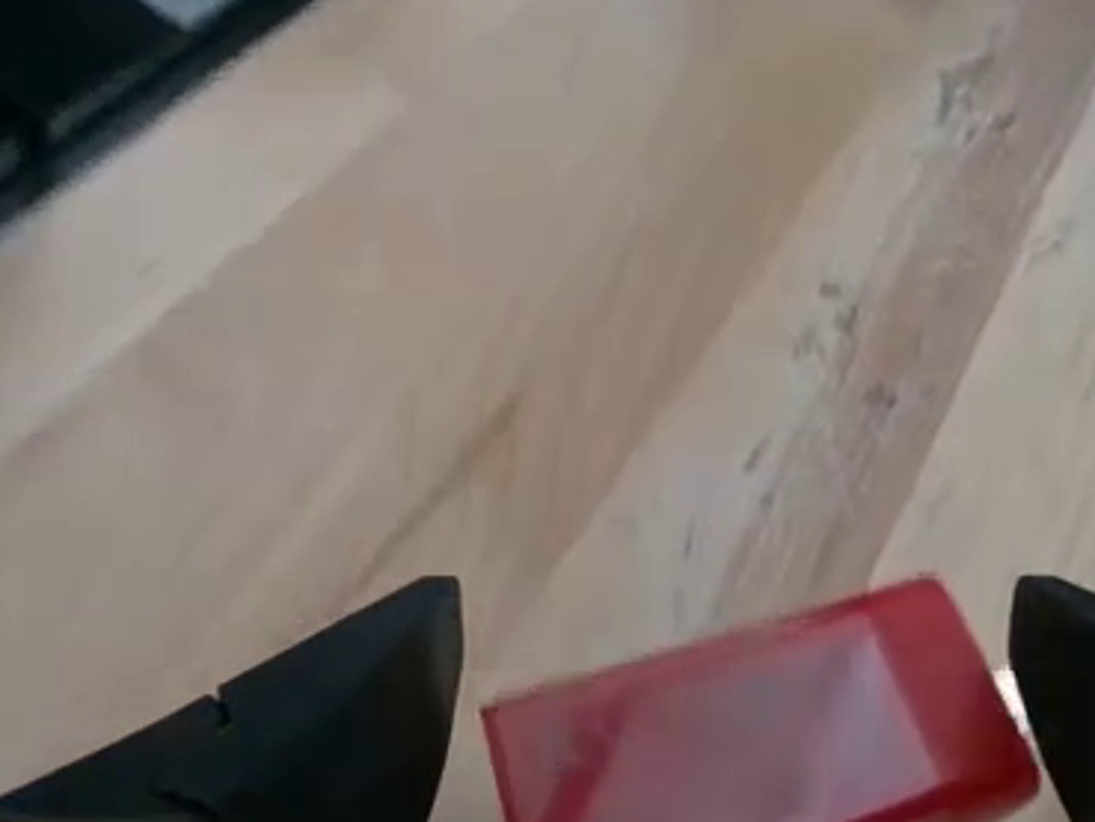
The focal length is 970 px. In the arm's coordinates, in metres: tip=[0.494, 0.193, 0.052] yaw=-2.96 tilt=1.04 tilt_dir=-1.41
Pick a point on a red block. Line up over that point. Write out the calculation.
Red block: at (749, 761)
Going straight down, the gripper lands at: (736, 613)
Error right in the picture ~ 0.000 m
Error up in the picture ~ -0.017 m
Picture right, in the arm's axes = (cos(yaw), sin(yaw)) = (cos(-2.96), sin(-2.96)) = (-0.984, -0.181)
Picture up, in the arm's axes = (-sin(yaw), cos(yaw)) = (0.181, -0.984)
Move = error right * picture right + error up * picture up = 0.000 * (-0.984, -0.181) + (-0.017) * (0.181, -0.984) = (-0.003, 0.017) m
New position = tip + move = (0.494, 0.193) + (-0.003, 0.017) = (0.491, 0.210) m
Distance to move = sqrt((-0.003)**2 + 0.017**2) = 0.017 m
Lined up before the move (within 0.02 m)? 0.017 < 0.02, so yes
